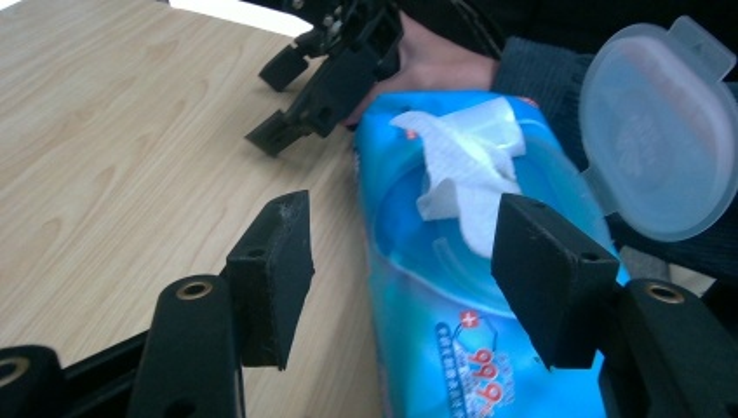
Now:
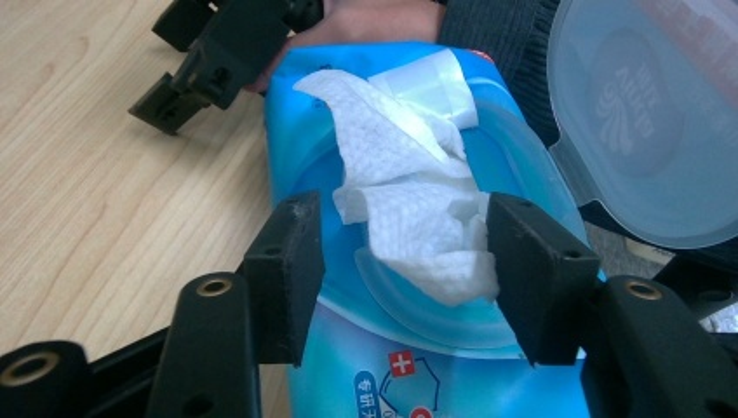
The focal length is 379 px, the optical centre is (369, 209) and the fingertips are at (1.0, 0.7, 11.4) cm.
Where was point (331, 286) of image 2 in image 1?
[418, 264]
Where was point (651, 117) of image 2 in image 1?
[654, 150]
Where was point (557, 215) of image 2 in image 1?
[586, 224]
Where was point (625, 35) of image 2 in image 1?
[635, 93]
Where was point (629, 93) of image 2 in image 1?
[638, 133]
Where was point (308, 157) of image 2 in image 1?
[396, 174]
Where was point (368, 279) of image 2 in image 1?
[444, 261]
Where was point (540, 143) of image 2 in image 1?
[575, 169]
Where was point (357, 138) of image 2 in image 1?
[439, 160]
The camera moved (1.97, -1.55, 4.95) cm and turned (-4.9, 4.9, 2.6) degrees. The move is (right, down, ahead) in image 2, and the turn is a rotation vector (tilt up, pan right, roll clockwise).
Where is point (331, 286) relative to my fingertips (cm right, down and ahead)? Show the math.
In image 1: (418, 264)
Lens distortion: small
Without the rotation = (418, 264) rotated by (4.9, -4.9, -2.6) degrees = (387, 229)
Shift in y = 229 - 286 = -57 px
Pixels from centre = 229 - 209 = 20 px
Depth = (focal length × move down - pixels from centre × move ahead) / shift = (379 × (-1.55) - 20 × 4.95) / (-57) = (-587.45 - 99) / (-57) = -686.45 / (-57) = 12.0 cm
Right of the camera = (x - centre x) × depth / focal length = (331 - 369) × 12.0 / 379 = -1.2 cm
Down from the camera = (y - centre y) × depth / focal length = (286 - 209) × 12.0 / 379 = 2.4 cm
From the fingertips = (right, down, depth) - fingertips = (-1.2, 2.4, 12.0) - (1.0, 0.7, 11.4) = (-2.2, 1.7, 0.6) cm
Between the fingers? no
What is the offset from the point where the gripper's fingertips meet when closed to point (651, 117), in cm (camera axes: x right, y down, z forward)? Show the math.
In image 1: (654, 150)
Lens distortion: small
Without the rotation = (654, 150) rotated by (4.9, -4.9, -2.6) degrees = (607, 109)
Shift in x = 607 - 651 = -44 px
Pixels from centre = 607 - 369 = 238 px
Depth = (focal length × move right - pixels from centre × move ahead) / shift = (379 × 1.97 - 238 × 4.95) / (-44) = (746.63 - 1178.1) / (-44) = -431.47 / (-44) = 9.8 cm
Right of the camera = (x - centre x) × depth / focal length = (651 - 369) × 9.8 / 379 = 7.3 cm
Down from the camera = (y - centre y) × depth / focal length = (117 - 209) × 9.8 / 379 = -2.4 cm
From the fingertips = (right, down, depth) - fingertips = (7.3, -2.4, 9.8) - (1.0, 0.7, 11.4) = (6.3, -3.1, -1.6) cm
Between the fingers? no
